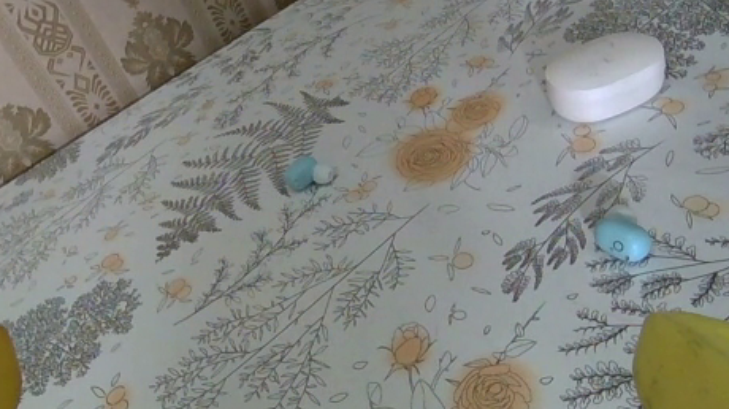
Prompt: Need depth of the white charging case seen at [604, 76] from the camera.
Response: about 30.3 cm

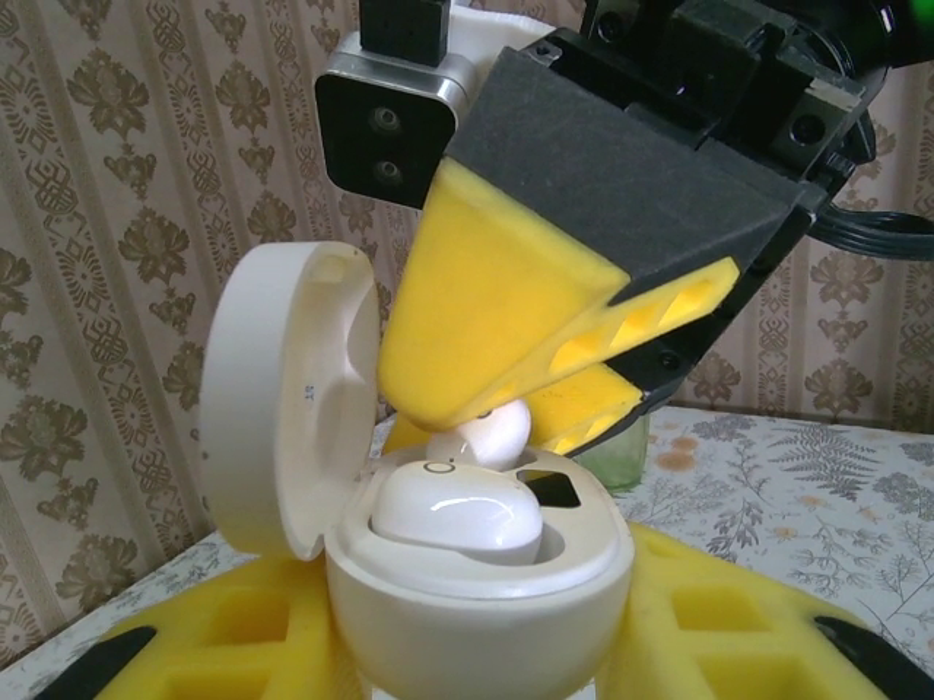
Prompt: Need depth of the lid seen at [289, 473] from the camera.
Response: about 7.0 cm

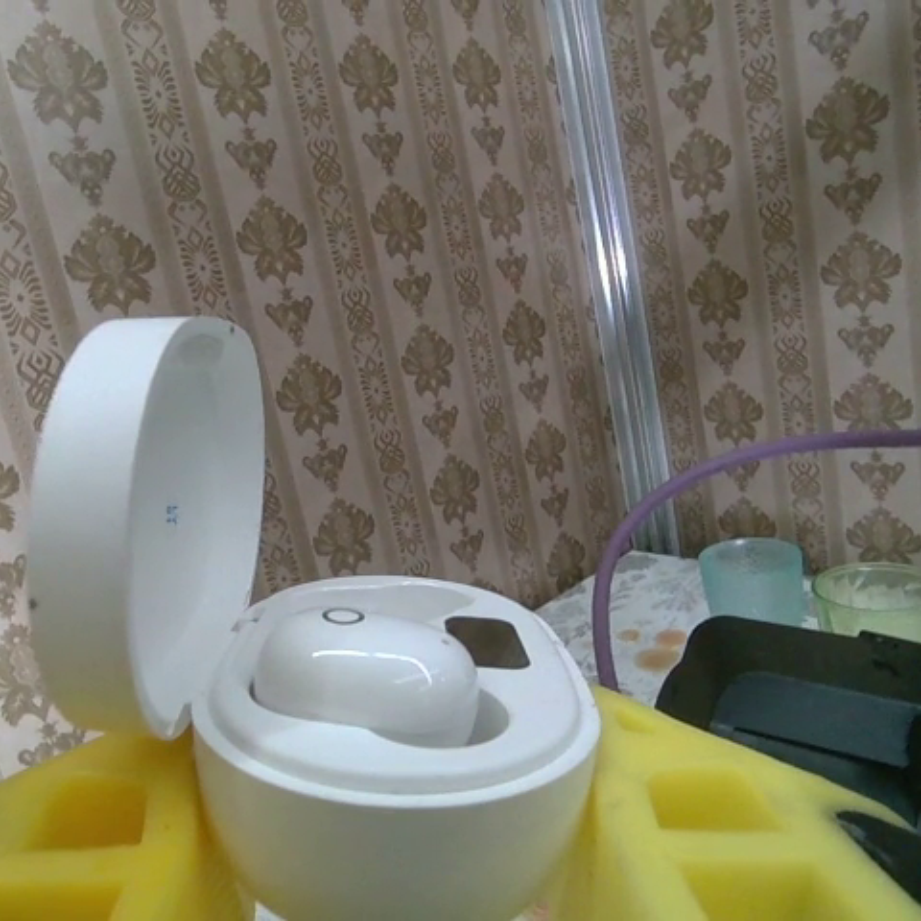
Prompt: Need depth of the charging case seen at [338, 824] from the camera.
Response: about 6.3 cm

